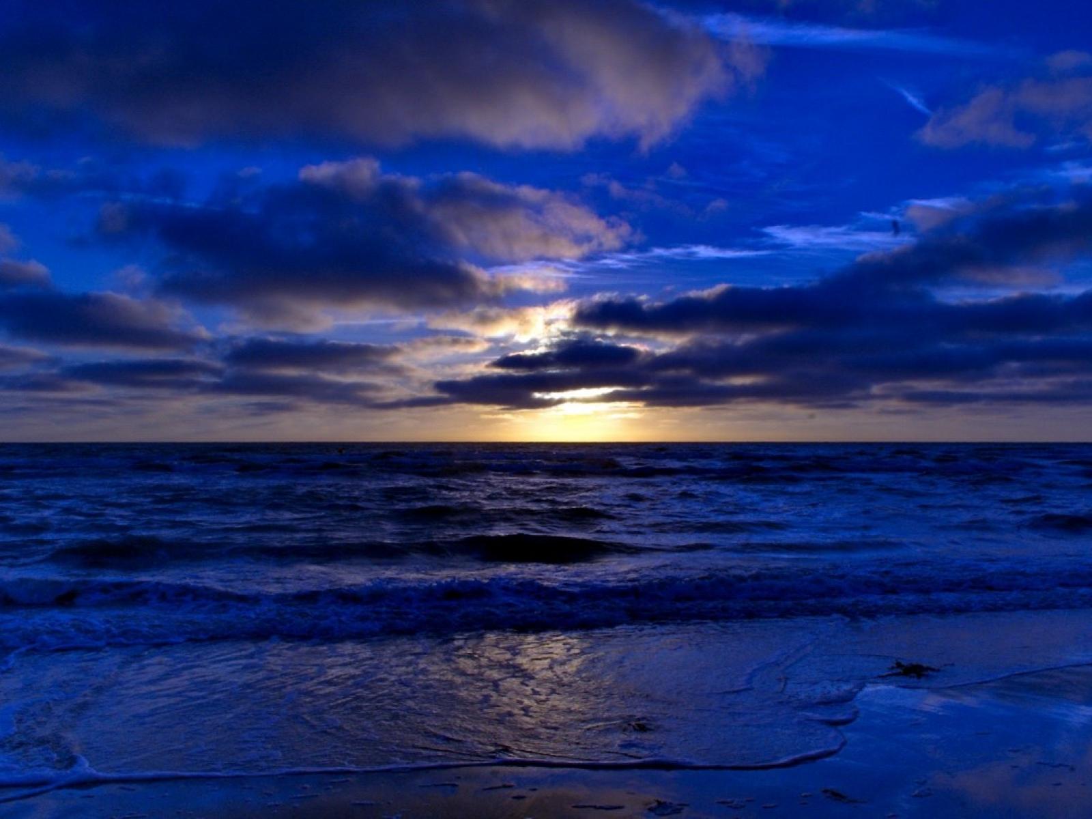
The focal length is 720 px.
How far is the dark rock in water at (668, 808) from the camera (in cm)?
407.0
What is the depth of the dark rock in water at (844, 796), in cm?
419.1
